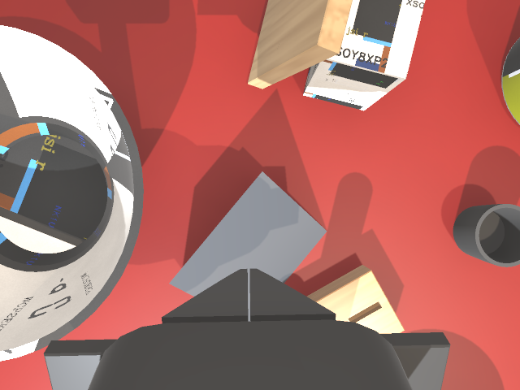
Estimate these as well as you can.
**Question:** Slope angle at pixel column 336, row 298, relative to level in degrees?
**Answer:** 0

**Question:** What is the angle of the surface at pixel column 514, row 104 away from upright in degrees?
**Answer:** 0

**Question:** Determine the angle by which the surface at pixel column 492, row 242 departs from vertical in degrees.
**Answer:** 90

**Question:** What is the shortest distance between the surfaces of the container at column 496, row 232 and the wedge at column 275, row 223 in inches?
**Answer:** 3.0

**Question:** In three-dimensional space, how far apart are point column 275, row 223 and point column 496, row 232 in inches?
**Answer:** 5.3

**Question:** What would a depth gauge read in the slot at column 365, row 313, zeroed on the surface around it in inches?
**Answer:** 0.2

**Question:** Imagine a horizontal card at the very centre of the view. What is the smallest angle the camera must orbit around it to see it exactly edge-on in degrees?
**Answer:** 89

